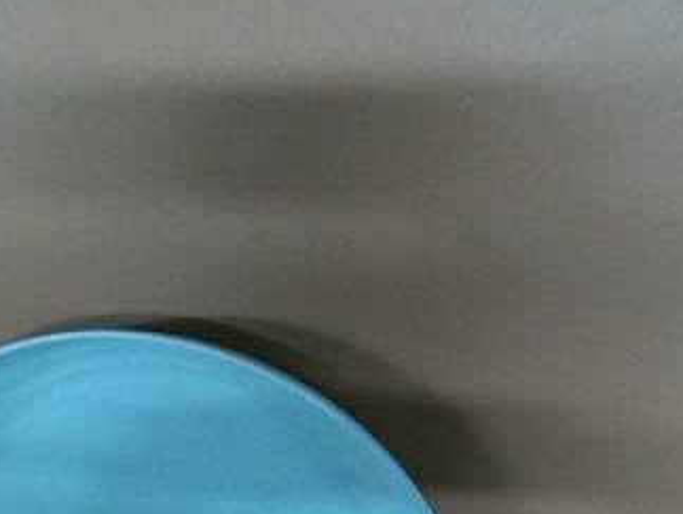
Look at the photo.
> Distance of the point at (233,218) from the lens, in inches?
about 9.3 inches
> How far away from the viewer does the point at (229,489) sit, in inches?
about 10.1 inches
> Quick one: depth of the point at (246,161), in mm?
about 231 millimeters
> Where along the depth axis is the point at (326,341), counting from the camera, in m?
about 0.240 meters
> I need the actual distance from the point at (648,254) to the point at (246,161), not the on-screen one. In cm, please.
about 11.2 centimeters
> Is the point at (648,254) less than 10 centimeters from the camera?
no
